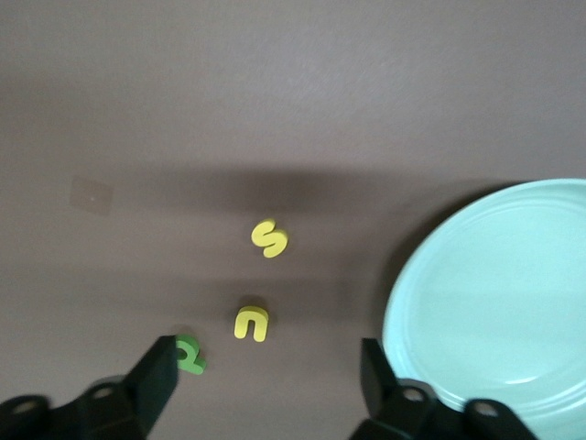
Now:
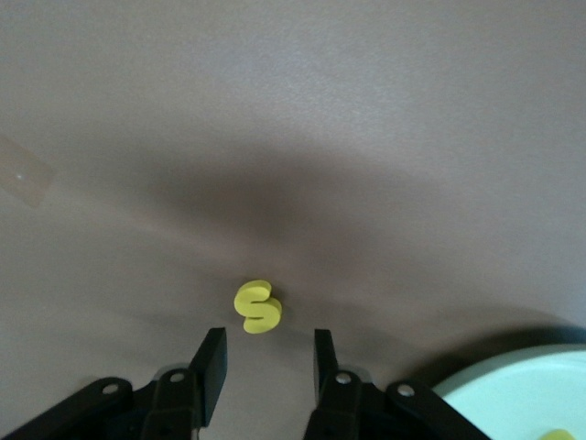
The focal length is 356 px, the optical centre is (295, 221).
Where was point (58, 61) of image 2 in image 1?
[94, 116]
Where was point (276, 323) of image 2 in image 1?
[285, 245]
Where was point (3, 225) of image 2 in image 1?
[92, 234]
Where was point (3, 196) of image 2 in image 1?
[87, 215]
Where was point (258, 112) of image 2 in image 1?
[225, 104]
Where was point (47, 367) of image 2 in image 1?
[146, 324]
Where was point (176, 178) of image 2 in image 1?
[187, 166]
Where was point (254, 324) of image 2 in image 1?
[269, 250]
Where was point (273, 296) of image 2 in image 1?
[277, 227]
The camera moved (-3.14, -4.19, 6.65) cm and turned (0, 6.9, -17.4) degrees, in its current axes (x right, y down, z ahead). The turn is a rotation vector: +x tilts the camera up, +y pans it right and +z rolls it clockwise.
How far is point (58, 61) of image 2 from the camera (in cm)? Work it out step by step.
Match in image 1: (94, 116)
Lens distortion: small
Corrected for the turn = (94, 116) rotated by (0, -6.9, 17.4) degrees = (79, 42)
Shift in x = 79 - 58 = 21 px
Pixels from centre = 79 - 295 = -216 px
Depth = (focal length · move right - pixels from centre · move ahead) / shift = (356 · (-3.14) - (-216) · 6.65) / 21 = (-1117.84 - (-1436.4)) / 21 = 318.56 / 21 = 15.2 cm
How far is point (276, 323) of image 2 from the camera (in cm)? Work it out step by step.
Match in image 1: (285, 245)
Lens distortion: small
Corrected for the turn = (285, 245) rotated by (0, -6.9, 17.4) degrees = (236, 235)
Shift in y = 235 - 323 = -88 px
Pixels from centre = 235 - 221 = 14 px
Depth = (focal length · move down - pixels from centre · move ahead) / shift = (356 · (-4.19) - 14 · 6.65) / (-88) = (-1491.64 - 93.1) / (-88) = -1584.74 / (-88) = 18.0 cm
